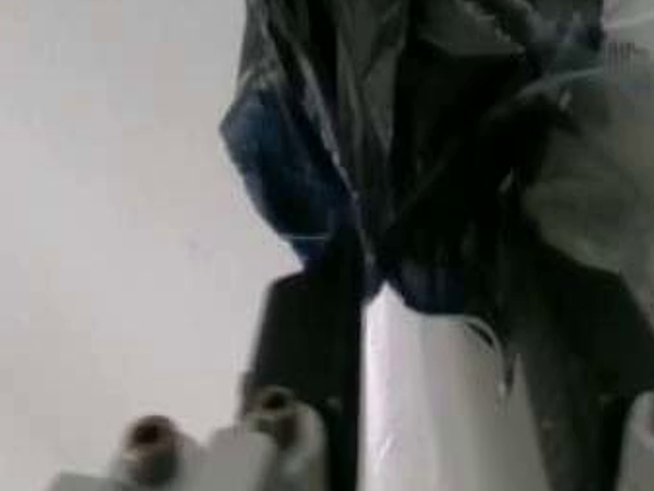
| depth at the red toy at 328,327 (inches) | no red toy visible |
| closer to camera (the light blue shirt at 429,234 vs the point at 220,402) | not in view |
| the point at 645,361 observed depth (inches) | 3.6 |
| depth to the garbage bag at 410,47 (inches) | 4.4 |
